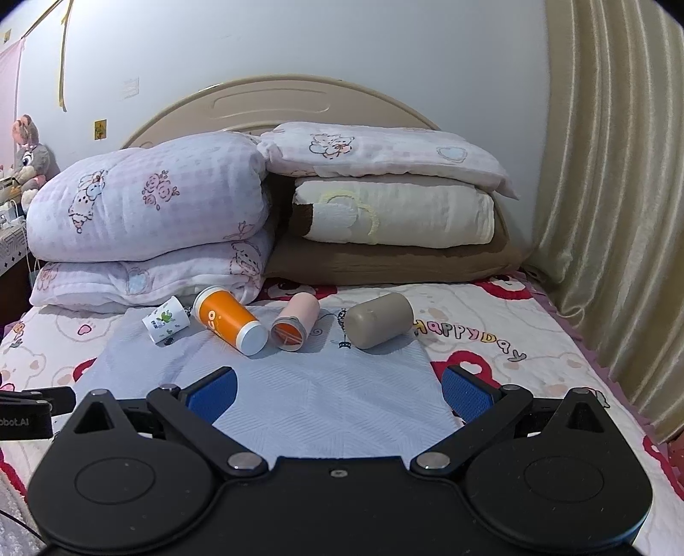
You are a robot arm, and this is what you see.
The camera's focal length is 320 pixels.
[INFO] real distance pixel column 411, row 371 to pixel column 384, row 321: 9.1 cm
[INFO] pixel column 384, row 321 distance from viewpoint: 51.5 cm
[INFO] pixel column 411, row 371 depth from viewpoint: 49.5 cm
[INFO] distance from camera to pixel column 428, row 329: 63.2 cm
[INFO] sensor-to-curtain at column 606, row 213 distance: 73.6 cm
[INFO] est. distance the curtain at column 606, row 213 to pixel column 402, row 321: 84.6 cm
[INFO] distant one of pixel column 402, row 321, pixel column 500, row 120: Pixel column 500, row 120
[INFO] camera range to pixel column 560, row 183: 91.6 cm
